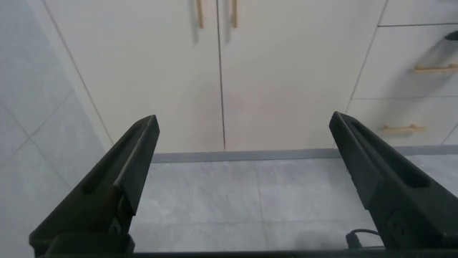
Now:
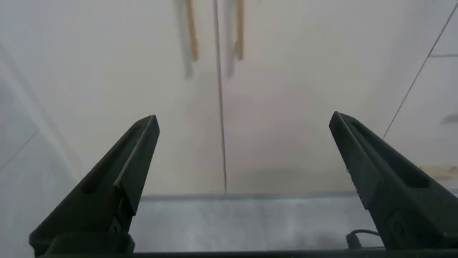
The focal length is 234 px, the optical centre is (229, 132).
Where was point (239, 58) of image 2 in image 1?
[234, 26]
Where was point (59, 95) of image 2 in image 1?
[96, 57]
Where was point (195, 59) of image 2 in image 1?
[201, 27]
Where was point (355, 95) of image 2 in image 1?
[324, 60]
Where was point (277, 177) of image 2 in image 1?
[266, 135]
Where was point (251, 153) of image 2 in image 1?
[244, 111]
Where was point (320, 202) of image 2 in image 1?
[305, 163]
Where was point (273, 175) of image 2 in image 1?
[263, 133]
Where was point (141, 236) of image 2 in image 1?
[152, 187]
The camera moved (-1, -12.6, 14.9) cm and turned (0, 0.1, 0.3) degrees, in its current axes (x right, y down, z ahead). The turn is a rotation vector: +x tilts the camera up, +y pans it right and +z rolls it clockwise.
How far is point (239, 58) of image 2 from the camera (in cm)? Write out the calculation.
Match in image 1: (234, 26)
Lens distortion: small
With the camera's turn undone = (234, 26) rotated by (0, -0.1, -0.3) degrees = (233, 26)
Shift in y = 26 - 58 = -32 px
Pixels from centre = 26 - 132 = -106 px
Depth = (focal length * move down - pixels from centre * move ahead) / shift = (234 * (-12.6) - (-106) * 14.9) / (-32) = (-2948.4 - (-1579.4)) / (-32) = -1369 / (-32) = 42.8 cm
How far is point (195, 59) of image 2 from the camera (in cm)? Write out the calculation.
Match in image 1: (201, 27)
Lens distortion: small
With the camera's turn undone = (201, 27) rotated by (0, -0.1, -0.3) degrees = (200, 27)
Shift in y = 27 - 59 = -32 px
Pixels from centre = 27 - 132 = -105 px
Depth = (focal length * move down - pixels from centre * move ahead) / shift = (234 * (-12.6) - (-105) * 14.9) / (-32) = (-2948.4 - (-1564.5)) / (-32) = -1383.9 / (-32) = 43.2 cm
